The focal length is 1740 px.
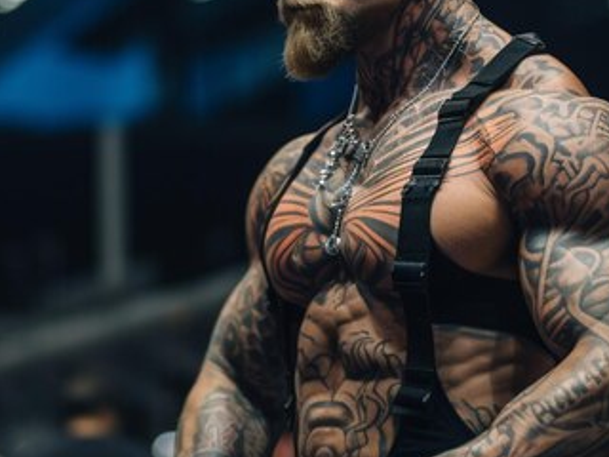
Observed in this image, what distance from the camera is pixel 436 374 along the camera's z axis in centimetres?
256

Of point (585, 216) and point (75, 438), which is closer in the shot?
point (585, 216)

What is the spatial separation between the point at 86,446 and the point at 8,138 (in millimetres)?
13611

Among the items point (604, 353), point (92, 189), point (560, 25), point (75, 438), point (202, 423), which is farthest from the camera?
point (92, 189)

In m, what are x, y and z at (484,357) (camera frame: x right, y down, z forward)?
(0.26, 0.19, 2.56)

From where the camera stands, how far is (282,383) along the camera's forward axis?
3.07 meters

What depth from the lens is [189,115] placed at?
18761mm

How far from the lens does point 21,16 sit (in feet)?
56.9

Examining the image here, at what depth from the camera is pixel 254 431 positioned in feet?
9.84

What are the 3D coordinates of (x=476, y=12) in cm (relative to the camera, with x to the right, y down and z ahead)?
(28, -36, 287)

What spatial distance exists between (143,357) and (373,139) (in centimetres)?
848

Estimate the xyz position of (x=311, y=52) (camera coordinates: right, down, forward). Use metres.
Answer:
(0.01, -0.28, 2.76)

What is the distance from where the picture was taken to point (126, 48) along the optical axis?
18051mm

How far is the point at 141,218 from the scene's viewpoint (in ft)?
66.4

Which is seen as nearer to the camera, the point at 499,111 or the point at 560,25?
the point at 499,111

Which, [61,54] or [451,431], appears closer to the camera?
[451,431]

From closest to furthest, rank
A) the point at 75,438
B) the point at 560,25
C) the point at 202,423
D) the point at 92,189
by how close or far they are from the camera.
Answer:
the point at 202,423
the point at 75,438
the point at 560,25
the point at 92,189

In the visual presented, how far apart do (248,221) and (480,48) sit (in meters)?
0.56

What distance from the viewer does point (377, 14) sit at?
9.11 ft

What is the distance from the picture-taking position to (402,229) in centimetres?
254

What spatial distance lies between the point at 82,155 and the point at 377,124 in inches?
683

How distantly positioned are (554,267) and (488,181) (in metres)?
0.18

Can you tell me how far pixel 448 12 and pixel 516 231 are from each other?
0.44 meters
